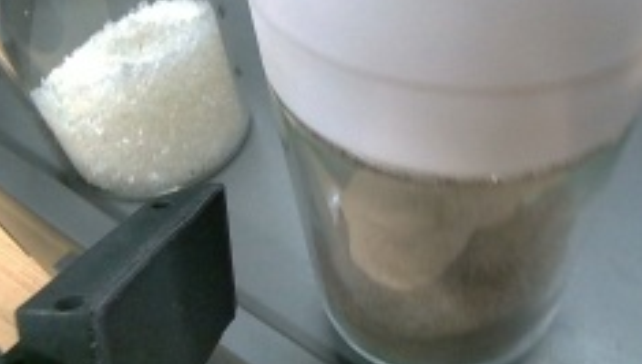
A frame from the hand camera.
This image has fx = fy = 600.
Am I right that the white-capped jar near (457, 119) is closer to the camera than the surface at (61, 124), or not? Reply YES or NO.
YES.
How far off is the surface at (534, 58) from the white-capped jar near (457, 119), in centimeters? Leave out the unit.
1.5
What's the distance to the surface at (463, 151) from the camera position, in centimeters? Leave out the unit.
9.3
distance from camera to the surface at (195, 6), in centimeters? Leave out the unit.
18.3
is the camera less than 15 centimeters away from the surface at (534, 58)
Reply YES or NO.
YES.
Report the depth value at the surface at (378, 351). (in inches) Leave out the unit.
6.1
